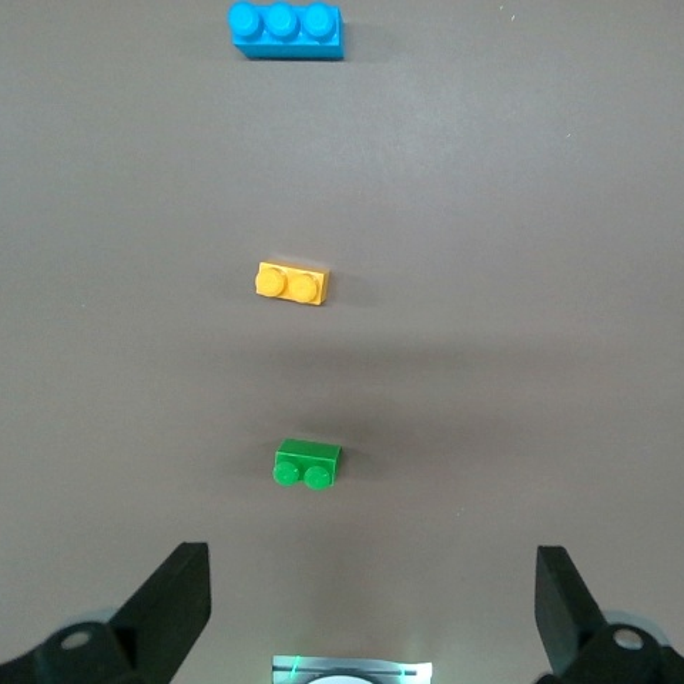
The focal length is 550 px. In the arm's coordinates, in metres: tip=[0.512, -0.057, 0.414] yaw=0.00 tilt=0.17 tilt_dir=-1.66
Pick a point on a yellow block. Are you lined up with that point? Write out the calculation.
Yellow block: pixel (292, 284)
Spot straight below the gripper: (405, 304)
Offset right in the picture: about -0.107 m
Offset up in the picture: about 0.029 m
Picture right, in the arm's axes = (cos(yaw), sin(yaw)) = (cos(0.00), sin(0.00)) = (1.000, 0.000)
Picture up, in the arm's axes = (-sin(yaw), cos(yaw)) = (0.000, 1.000)
Move = offset right * picture right + offset up * picture up = -0.107 * (1.000, 0.000) + 0.029 * (0.000, 1.000) = (-0.107, 0.029) m
Target = tip + move = (0.512, -0.057) + (-0.107, 0.029) = (0.405, -0.028) m
Distance to move = sqrt((-0.107)^2 + 0.029^2) = 0.111 m
Lined up (within 0.02 m)? 0.111 >= 0.02, so no
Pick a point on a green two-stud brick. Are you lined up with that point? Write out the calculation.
Green two-stud brick: pixel (307, 465)
Spot straight below the gripper: (405, 304)
Offset right in the picture: about -0.105 m
Offset up in the picture: about -0.159 m
Picture right, in the arm's axes = (cos(yaw), sin(yaw)) = (cos(0.00), sin(0.00)) = (1.000, 0.000)
Picture up, in the arm's axes = (-sin(yaw), cos(yaw)) = (0.000, 1.000)
Move = offset right * picture right + offset up * picture up = -0.105 * (1.000, 0.000) + (-0.159) * (0.000, 1.000) = (-0.105, -0.159) m
Target = tip + move = (0.512, -0.057) + (-0.105, -0.159) = (0.407, -0.216) m
Distance to move = sqrt((-0.105)^2 + (-0.159)^2) = 0.191 m
Lined up (within 0.02 m)? 0.191 >= 0.02, so no
